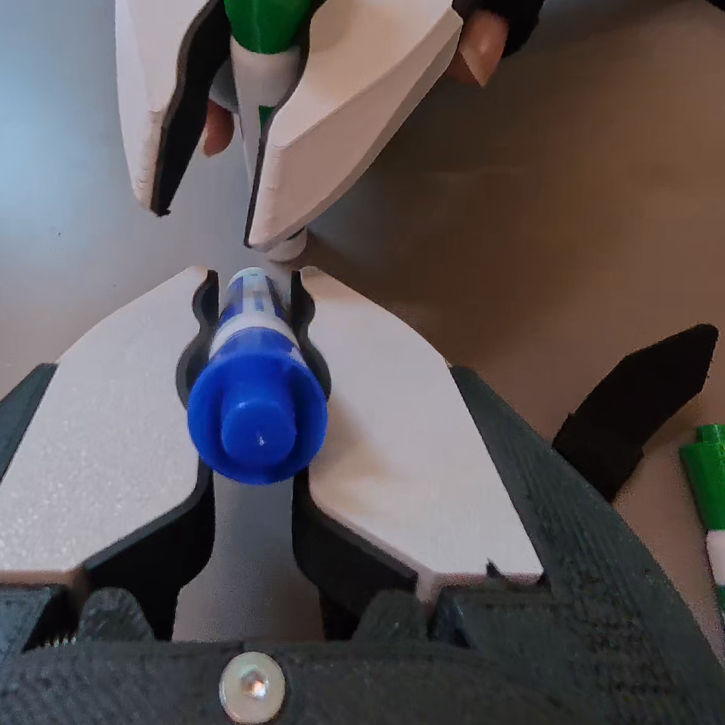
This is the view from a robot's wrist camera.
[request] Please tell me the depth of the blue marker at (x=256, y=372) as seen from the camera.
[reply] 7 centimetres.
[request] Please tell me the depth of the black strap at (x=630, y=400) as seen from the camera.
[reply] 17 centimetres.
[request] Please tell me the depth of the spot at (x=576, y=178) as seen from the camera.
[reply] 21 centimetres.
